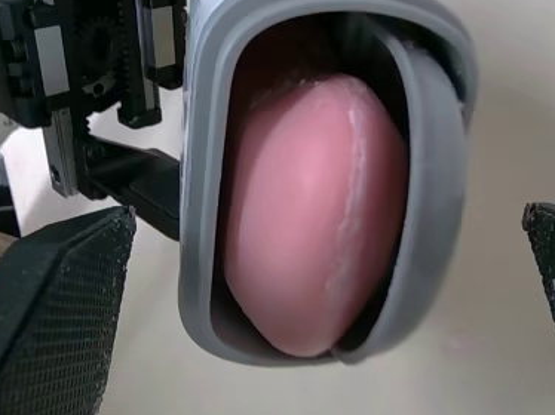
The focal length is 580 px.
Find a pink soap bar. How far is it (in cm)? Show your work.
Location: (319, 163)
Endpoints: (309, 356), (321, 81)
Apparent size = sqrt((321 - 309)^2 + (356 - 81)^2) = 275 px
Actual size: about 3.9 cm
Distance from the camera = focal length * actual size / apparent size = 580 * 3.9 / 275 = 8.2 cm
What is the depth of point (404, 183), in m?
0.08
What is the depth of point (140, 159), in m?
0.18
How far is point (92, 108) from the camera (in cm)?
17.6
